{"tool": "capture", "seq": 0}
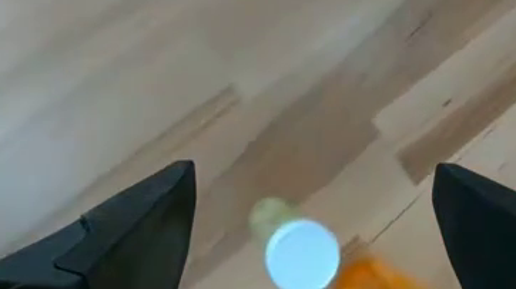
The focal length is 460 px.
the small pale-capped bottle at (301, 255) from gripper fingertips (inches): 2.7
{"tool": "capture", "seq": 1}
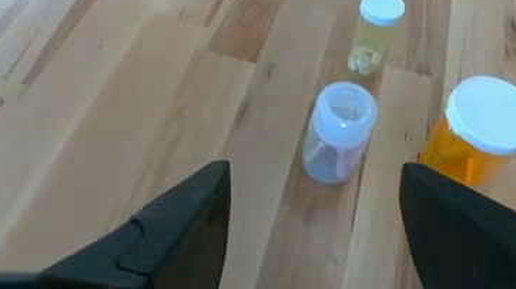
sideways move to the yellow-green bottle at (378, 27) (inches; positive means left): -1.9
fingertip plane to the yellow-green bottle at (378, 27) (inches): 7.4
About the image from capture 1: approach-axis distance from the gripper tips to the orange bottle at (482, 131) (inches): 4.5
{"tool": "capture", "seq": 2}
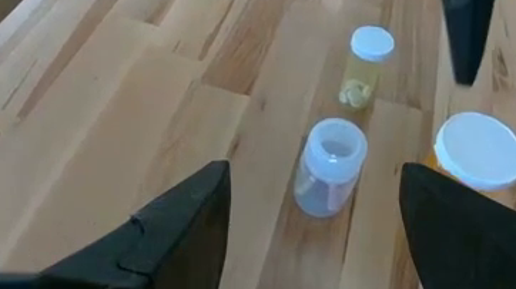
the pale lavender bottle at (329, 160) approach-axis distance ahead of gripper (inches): 4.7
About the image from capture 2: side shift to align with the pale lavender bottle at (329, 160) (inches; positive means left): -0.6
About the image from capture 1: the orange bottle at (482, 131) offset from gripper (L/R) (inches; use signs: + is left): -3.5
